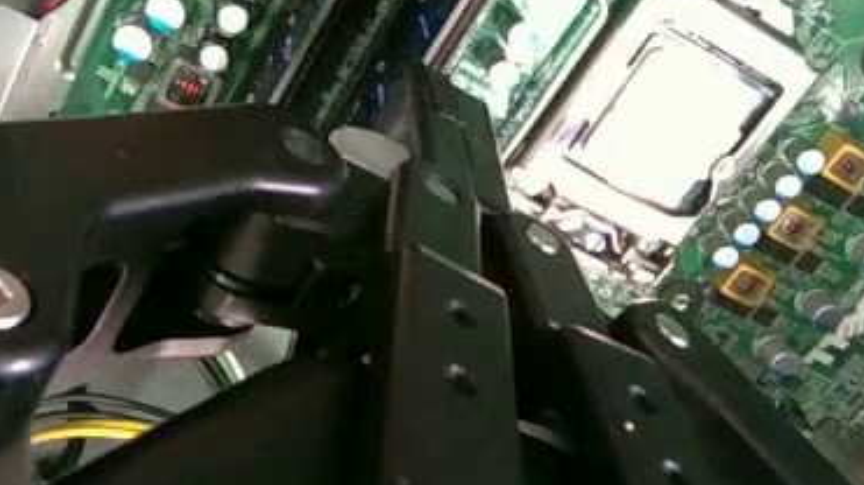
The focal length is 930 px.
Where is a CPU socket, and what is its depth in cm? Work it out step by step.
Pixel: (674, 101)
Edges: (586, 208), (745, 13)
Span in pixels = sqrt((745 - 586)**2 + (208 - 13)**2) = 252 px
Physical span ~ 5.4 cm
Depth = focal length * physical span / span in pixels = 930 * 5.4 / 252 = 19.9 cm
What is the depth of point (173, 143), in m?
0.106
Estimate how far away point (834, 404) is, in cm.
25.3
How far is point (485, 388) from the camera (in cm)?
8.6
